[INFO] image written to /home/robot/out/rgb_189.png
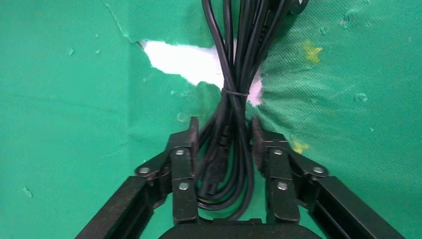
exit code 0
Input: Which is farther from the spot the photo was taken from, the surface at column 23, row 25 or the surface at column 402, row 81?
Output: the surface at column 23, row 25
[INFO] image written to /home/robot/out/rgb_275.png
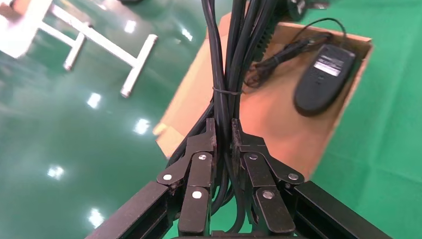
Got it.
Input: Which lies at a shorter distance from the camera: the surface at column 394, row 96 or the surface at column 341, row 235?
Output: the surface at column 341, row 235
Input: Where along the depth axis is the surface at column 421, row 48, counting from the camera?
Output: about 321mm
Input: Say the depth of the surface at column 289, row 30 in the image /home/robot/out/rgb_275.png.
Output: about 387mm
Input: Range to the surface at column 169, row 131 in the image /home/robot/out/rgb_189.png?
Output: about 155mm
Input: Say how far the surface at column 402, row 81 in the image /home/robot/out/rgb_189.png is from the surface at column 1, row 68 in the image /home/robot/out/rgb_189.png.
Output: about 290mm
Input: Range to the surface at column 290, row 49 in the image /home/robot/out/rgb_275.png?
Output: about 381mm
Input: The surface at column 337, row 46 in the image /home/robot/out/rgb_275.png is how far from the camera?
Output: about 345mm
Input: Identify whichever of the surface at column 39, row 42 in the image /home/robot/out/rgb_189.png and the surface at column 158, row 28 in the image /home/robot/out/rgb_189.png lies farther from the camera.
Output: the surface at column 39, row 42 in the image /home/robot/out/rgb_189.png
